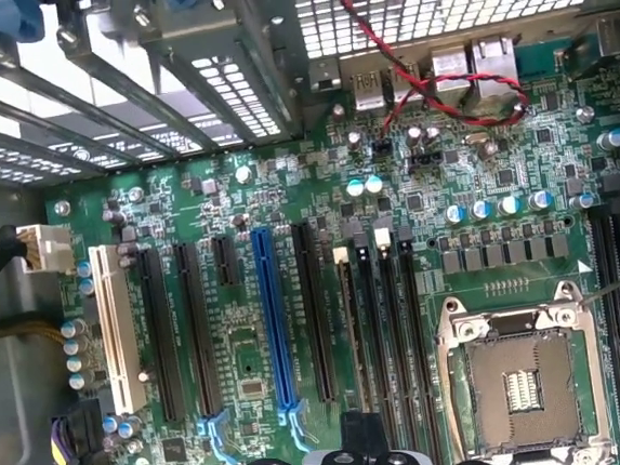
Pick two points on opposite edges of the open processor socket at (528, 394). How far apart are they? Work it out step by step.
True span ≈ 7.7 cm
Edge pixels: (445, 406), (601, 384)
Apparent span = √((601 - 445)² + (406 - 384)²) = 158 px
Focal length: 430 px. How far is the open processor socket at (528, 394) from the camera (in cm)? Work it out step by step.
Depth = focal length · true span / apparent span = 430 · 7.7 / 158 = 21.0 cm
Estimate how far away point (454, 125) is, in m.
0.21
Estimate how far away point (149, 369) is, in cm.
22.0
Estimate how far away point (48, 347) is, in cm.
22.2
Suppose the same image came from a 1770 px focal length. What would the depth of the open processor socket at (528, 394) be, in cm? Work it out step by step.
Depth = focal length · true span / apparent span = 1770 · 7.7 / 158 = 86.3 cm
